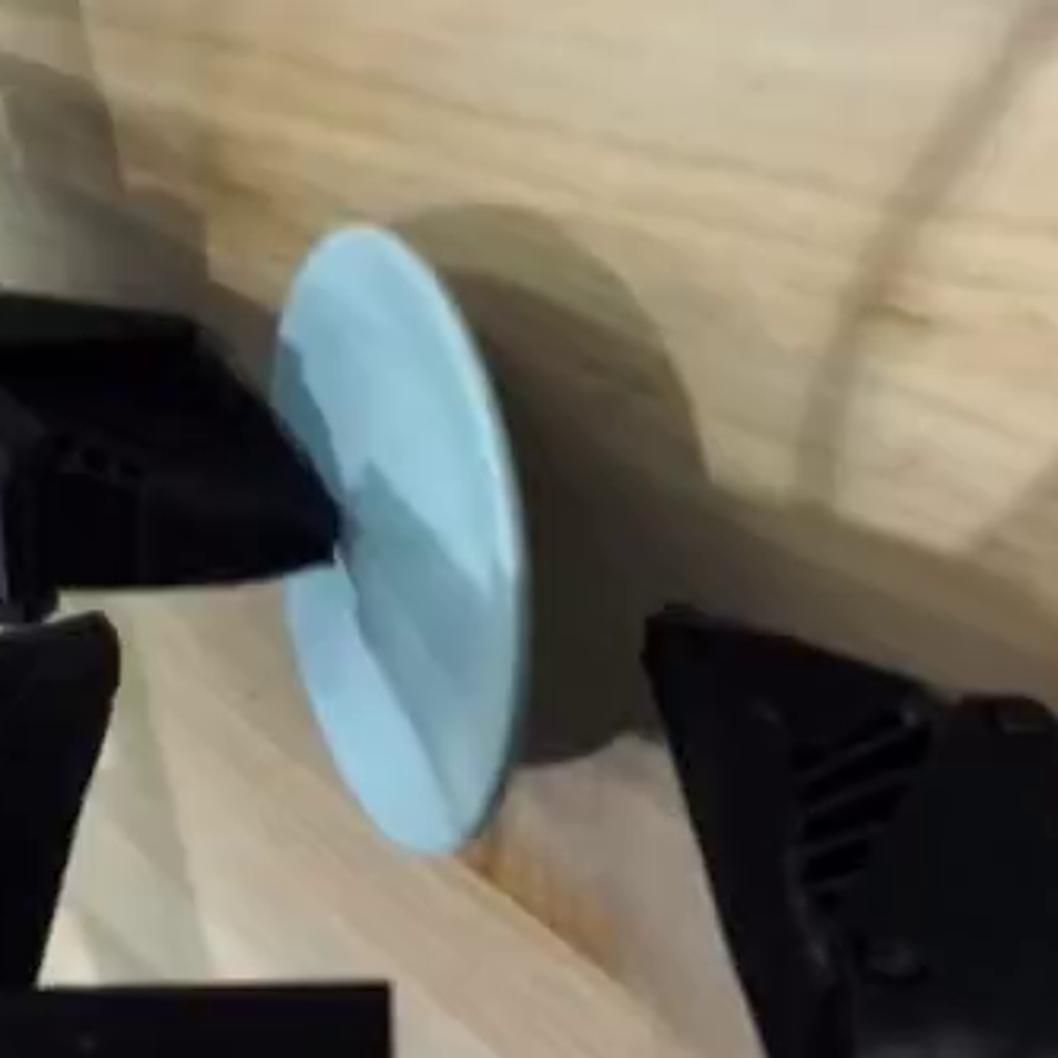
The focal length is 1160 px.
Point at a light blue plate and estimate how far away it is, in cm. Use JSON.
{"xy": [405, 614], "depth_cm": 21.9}
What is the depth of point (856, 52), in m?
0.158
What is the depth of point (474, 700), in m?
0.192
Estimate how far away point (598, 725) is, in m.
0.224
